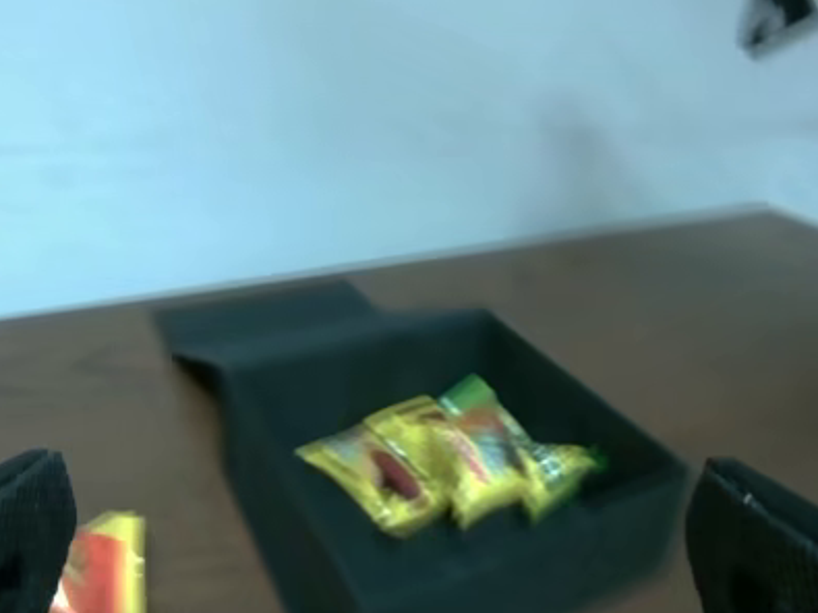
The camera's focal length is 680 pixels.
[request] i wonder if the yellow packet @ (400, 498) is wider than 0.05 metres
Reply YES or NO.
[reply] NO.
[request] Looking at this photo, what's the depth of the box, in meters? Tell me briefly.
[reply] Estimated at 0.425 metres.
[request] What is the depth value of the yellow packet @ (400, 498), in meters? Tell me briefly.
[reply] 0.389 metres, roughly.
